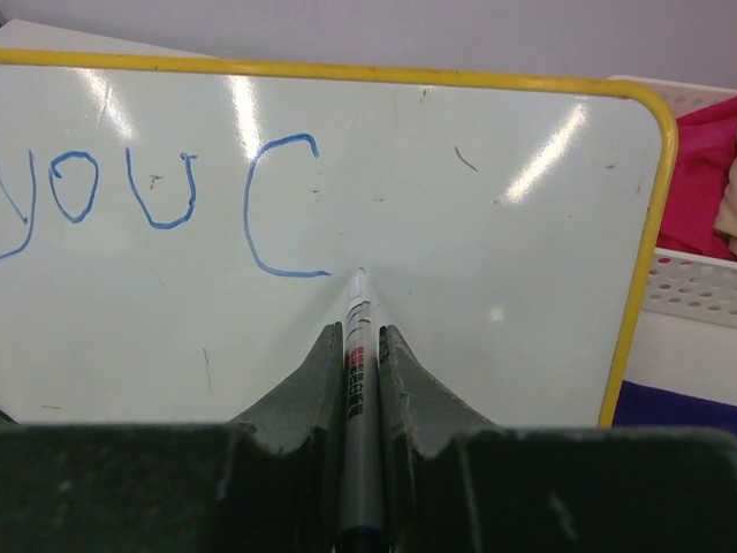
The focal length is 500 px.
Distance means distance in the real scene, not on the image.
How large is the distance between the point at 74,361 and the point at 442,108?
22.5 centimetres

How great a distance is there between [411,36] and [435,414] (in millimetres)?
544

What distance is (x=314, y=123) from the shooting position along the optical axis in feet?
0.683

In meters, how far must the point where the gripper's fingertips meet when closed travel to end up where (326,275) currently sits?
0.085

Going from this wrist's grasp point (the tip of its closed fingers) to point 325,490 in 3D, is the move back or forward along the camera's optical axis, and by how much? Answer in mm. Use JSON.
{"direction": "back", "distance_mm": 74}

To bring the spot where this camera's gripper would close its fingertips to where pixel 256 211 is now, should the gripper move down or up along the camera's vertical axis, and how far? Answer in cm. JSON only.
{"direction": "up", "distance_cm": 4.7}

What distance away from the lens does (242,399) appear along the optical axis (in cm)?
25.0

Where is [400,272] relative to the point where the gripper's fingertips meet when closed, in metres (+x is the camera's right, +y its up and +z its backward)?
(0.016, 0.019, -0.075)

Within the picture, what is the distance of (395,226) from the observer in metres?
0.218

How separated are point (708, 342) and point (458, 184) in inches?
12.16

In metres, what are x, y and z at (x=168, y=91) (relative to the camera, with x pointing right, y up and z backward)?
(-0.085, 0.079, -0.211)

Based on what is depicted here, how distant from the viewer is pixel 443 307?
0.755ft

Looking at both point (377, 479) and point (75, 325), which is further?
point (75, 325)

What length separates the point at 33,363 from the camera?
0.866 ft

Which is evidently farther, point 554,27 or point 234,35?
point 234,35

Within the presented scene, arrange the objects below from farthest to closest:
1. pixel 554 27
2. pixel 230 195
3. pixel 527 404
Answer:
pixel 554 27
pixel 527 404
pixel 230 195

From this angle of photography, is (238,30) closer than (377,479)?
No

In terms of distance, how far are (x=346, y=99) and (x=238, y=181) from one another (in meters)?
0.059

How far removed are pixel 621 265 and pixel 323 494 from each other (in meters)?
0.182

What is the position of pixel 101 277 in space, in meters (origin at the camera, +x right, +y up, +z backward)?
(-0.132, 0.000, -0.245)

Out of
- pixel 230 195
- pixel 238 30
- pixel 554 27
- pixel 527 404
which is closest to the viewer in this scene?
pixel 230 195

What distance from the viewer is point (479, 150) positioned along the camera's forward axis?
204 mm

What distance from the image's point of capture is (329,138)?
8.23 inches

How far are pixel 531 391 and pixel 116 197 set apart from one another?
0.216 metres

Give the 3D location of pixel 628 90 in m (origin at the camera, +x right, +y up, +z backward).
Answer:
(0.101, 0.072, -0.192)

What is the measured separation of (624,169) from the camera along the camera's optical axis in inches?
7.84

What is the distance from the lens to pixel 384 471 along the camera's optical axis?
0.088 m
